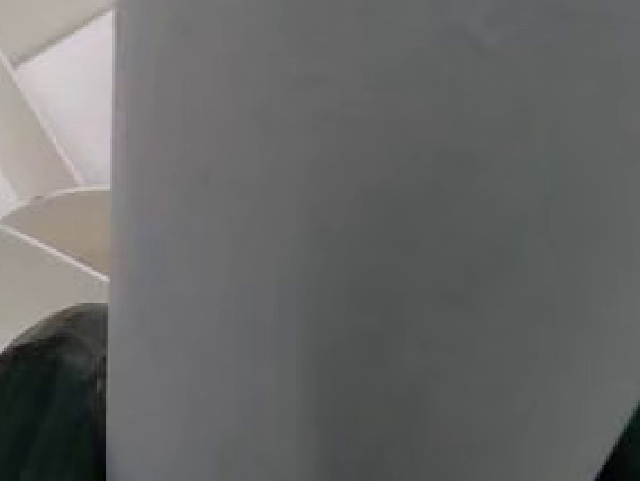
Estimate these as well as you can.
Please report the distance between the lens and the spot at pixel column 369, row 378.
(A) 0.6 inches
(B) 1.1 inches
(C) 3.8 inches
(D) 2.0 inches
(D)
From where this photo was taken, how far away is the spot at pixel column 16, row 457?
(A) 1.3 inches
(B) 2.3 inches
(B)
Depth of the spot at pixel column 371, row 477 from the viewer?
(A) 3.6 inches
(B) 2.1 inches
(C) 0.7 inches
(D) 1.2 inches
(B)
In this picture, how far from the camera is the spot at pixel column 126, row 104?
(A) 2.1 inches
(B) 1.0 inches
(A)
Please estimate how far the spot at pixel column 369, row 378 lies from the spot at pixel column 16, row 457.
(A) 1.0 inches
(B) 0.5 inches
(A)
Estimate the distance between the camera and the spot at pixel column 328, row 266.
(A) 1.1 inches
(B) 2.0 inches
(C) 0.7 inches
(B)
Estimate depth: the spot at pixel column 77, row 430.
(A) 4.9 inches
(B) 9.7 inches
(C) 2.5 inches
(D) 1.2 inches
(C)
